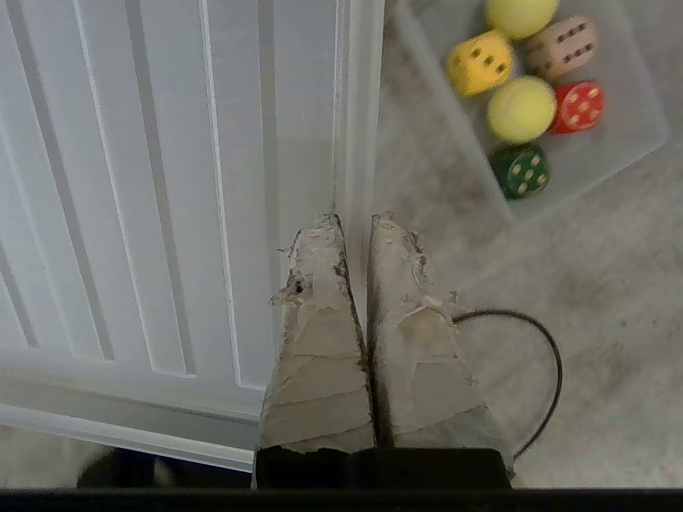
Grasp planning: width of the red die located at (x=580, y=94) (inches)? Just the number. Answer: 1.9
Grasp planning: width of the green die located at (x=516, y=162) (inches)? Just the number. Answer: 2.2
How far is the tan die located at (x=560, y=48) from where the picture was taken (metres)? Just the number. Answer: 0.458
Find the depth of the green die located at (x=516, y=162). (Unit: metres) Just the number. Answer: 0.486
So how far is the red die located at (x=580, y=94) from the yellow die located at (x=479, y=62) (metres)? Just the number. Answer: 0.113
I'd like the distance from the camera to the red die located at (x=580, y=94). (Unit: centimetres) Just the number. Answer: 46.9
